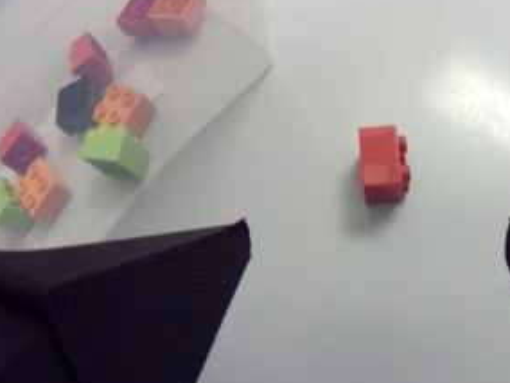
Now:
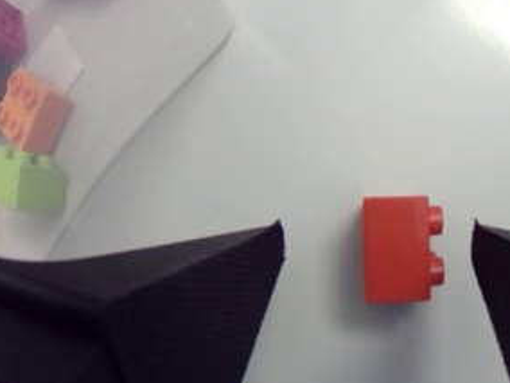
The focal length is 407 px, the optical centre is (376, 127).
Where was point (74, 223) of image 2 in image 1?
[151, 189]
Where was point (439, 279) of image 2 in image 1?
[406, 174]
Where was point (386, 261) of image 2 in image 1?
[373, 160]
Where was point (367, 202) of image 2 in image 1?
[360, 133]
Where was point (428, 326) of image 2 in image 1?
[408, 232]
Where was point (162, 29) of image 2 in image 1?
[225, 64]
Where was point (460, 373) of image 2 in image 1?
[436, 268]
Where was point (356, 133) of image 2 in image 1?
[353, 115]
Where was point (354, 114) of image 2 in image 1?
[351, 105]
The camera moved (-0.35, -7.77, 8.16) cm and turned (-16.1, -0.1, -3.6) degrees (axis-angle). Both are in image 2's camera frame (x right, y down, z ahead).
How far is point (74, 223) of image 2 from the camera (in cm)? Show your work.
In image 1: (151, 189)
Lens distortion: too large to triangulate
Depth ≈ 14.4 cm
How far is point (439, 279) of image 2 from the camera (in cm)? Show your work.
In image 1: (406, 174)
Lens distortion: too large to triangulate
Depth ≈ 11.6 cm
